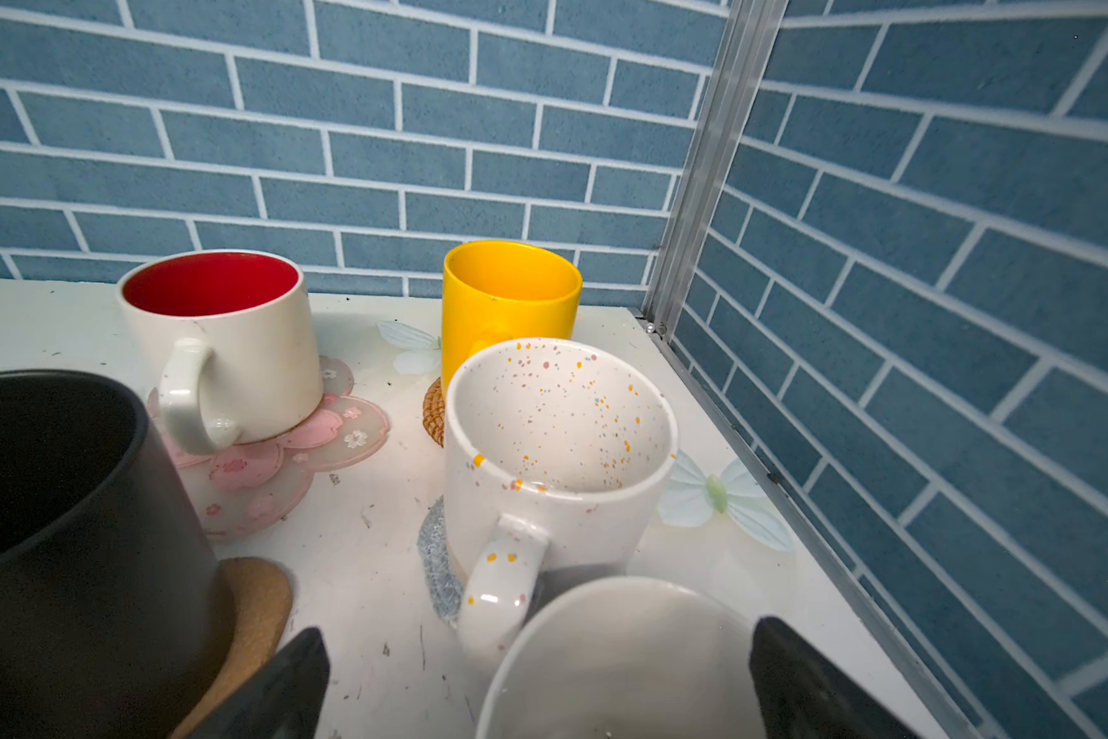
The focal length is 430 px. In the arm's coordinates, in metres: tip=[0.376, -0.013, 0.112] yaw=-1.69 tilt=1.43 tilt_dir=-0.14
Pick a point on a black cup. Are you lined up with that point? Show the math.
Black cup: pixel (76, 610)
Where the gripper would land if it went straight down: (526, 660)
Offset right in the image ≈ -0.112 m
Offset up in the image ≈ 0.009 m
Image right, in the arm's axes = (cos(yaw), sin(yaw)) = (cos(-1.69), sin(-1.69)) = (-0.119, -0.993)
Image up, in the arm's axes = (-sin(yaw), cos(yaw)) = (0.993, -0.119)
Move = offset right × image right + offset up × image up = -0.112 × (-0.119, -0.993) + 0.009 × (0.993, -0.119) = (0.022, 0.110) m
Goal = tip + move = (0.376, -0.013) + (0.022, 0.110) = (0.398, 0.097) m
Length of the move = √(0.022² + 0.110²) = 0.112 m
Lined up (within 0.02 m)? 0.112 ≥ 0.02, so no
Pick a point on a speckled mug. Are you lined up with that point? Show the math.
Speckled mug: pixel (563, 443)
Where the gripper would land if it went straight down: (526, 660)
Offset right in the image ≈ 0.023 m
Offset up in the image ≈ 0.126 m
Image right, in the arm's axes = (cos(yaw), sin(yaw)) = (cos(-1.69), sin(-1.69)) = (-0.119, -0.993)
Image up, in the arm's axes = (-sin(yaw), cos(yaw)) = (0.993, -0.119)
Move = offset right × image right + offset up × image up = 0.023 × (-0.119, -0.993) + 0.126 × (0.993, -0.119) = (0.122, -0.038) m
Goal = tip + move = (0.376, -0.013) + (0.122, -0.038) = (0.498, -0.051) m
Length of the move = √(0.122² + (-0.038)²) = 0.128 m
Lined up (within 0.02 m)? 0.128 ≥ 0.02, so no
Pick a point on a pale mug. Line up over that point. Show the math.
Pale mug: pixel (258, 363)
Where the gripper would land if it went straight down: (526, 660)
Offset right in the image ≈ -0.145 m
Offset up in the image ≈ 0.148 m
Image right, in the arm's axes = (cos(yaw), sin(yaw)) = (cos(-1.69), sin(-1.69)) = (-0.119, -0.993)
Image up, in the arm's axes = (-sin(yaw), cos(yaw)) = (0.993, -0.119)
Move = offset right × image right + offset up × image up = -0.145 × (-0.119, -0.993) + 0.148 × (0.993, -0.119) = (0.164, 0.126) m
Goal = tip + move = (0.376, -0.013) + (0.164, 0.126) = (0.540, 0.113) m
Length of the move = √(0.164² + 0.126²) = 0.207 m
Lined up to begin with (within 0.02 m)? 0.207 ≥ 0.02, so no
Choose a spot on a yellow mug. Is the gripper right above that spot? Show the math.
Yellow mug: pixel (533, 287)
Where the gripper would land if it went straight down: (526, 660)
Offset right in the image ≈ 0.002 m
Offset up in the image ≈ 0.228 m
Image right, in the arm's axes = (cos(yaw), sin(yaw)) = (cos(-1.69), sin(-1.69)) = (-0.119, -0.993)
Image up, in the arm's axes = (-sin(yaw), cos(yaw)) = (0.993, -0.119)
Move = offset right × image right + offset up × image up = 0.002 × (-0.119, -0.993) + 0.228 × (0.993, -0.119) = (0.226, -0.029) m
Goal = tip + move = (0.376, -0.013) + (0.226, -0.029) = (0.602, -0.042) m
Length of the move = √(0.226² + (-0.029)²) = 0.228 m
Lined up (within 0.02 m)? 0.228 ≥ 0.02, so no
